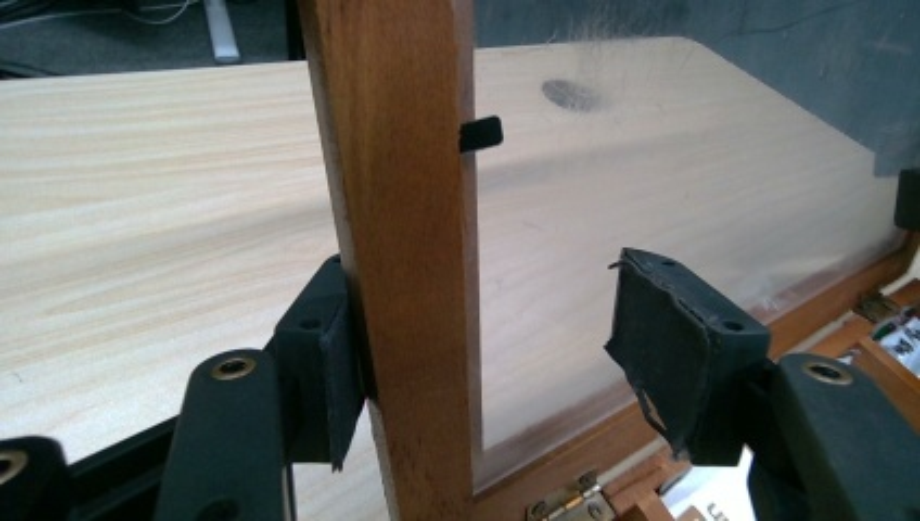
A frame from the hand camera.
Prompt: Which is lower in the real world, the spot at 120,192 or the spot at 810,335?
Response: the spot at 120,192

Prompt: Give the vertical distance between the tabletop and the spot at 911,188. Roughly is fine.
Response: 4 inches

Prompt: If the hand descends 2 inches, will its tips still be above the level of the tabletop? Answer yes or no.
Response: yes

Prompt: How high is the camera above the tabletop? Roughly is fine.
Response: 7 inches

